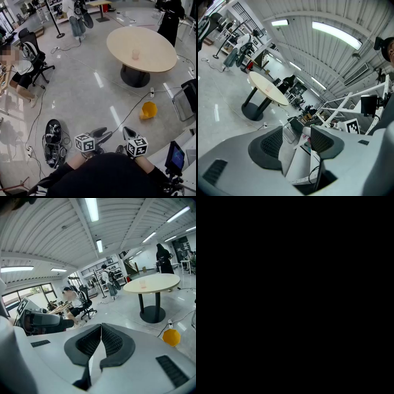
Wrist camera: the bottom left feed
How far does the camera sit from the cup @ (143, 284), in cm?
61.1 centimetres

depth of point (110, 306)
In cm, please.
218.1 centimetres

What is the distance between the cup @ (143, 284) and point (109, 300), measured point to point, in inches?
84.4 inches

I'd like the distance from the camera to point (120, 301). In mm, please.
2159 millimetres

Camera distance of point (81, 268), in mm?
4646 millimetres

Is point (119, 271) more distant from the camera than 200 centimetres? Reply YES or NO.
YES

